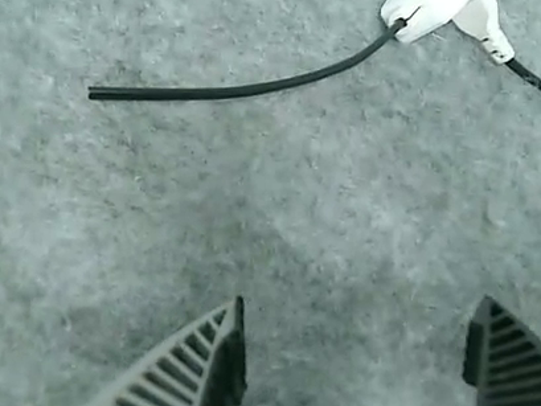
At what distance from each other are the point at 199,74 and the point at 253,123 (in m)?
0.025

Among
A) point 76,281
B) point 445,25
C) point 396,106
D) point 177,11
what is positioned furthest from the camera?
point 445,25

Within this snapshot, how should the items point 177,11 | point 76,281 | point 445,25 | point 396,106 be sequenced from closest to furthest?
point 76,281, point 177,11, point 396,106, point 445,25

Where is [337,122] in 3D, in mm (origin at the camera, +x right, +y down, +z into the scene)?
(26, -31, 225)

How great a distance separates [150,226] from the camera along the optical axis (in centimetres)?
17.9

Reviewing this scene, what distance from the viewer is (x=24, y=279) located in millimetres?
161

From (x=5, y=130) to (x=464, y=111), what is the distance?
18.1 centimetres

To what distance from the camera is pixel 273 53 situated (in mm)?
224

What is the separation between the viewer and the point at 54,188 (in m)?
0.172

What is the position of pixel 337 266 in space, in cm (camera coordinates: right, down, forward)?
(2.3, 2.2, 20.1)

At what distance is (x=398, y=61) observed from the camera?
0.251 metres

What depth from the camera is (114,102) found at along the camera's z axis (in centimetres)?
19.0

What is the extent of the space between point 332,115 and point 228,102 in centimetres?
4.2

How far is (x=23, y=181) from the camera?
0.170 m

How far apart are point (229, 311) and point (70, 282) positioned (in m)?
0.067

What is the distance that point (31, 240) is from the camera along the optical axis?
0.541 feet

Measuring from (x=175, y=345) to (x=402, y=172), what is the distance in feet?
0.475

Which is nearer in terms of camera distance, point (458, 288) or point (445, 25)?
point (458, 288)

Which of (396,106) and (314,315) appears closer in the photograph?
(314,315)

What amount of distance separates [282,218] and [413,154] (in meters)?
0.069

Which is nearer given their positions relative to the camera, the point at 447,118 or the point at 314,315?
the point at 314,315

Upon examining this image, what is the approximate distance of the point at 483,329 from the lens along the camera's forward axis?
10.4 cm

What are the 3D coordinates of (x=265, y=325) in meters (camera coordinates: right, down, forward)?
(-0.002, 0.038, 0.183)
